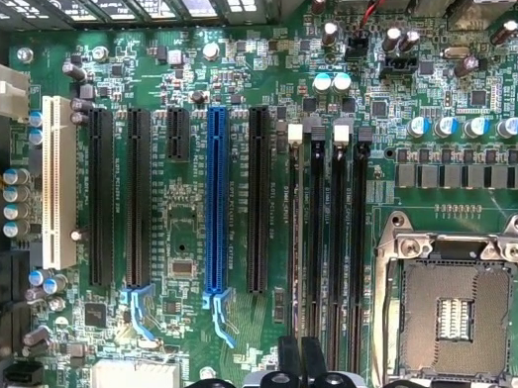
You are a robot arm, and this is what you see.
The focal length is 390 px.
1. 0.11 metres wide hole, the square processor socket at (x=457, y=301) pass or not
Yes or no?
Yes
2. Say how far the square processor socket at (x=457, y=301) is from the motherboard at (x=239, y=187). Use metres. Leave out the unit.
0.119
